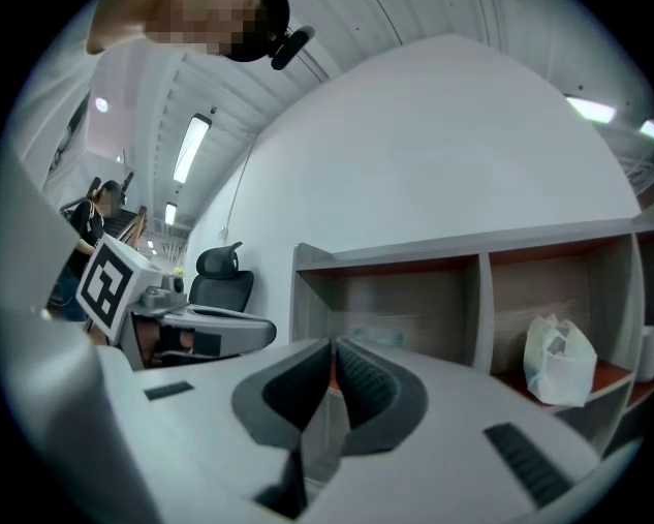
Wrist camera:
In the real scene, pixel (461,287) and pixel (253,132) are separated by 218 cm, point to point.
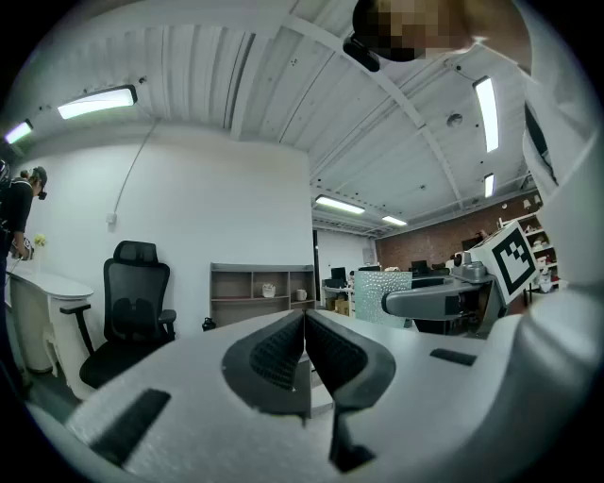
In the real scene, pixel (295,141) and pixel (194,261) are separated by 184 cm, point to point.
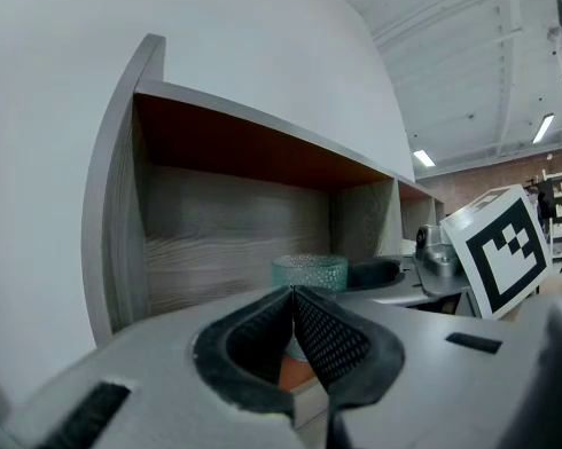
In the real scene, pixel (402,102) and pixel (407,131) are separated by 91 cm, point to point.
